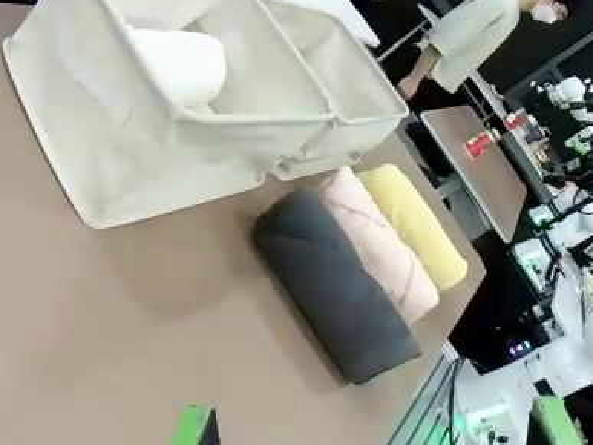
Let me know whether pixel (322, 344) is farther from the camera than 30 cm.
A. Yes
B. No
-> A
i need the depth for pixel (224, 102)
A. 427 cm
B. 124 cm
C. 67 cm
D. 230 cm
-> C
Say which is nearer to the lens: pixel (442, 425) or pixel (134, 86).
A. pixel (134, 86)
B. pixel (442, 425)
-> A
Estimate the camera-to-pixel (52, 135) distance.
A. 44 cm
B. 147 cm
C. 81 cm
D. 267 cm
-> A
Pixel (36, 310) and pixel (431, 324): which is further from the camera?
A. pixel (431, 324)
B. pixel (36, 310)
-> A
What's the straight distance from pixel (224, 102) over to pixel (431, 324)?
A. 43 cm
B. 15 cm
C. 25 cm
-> A
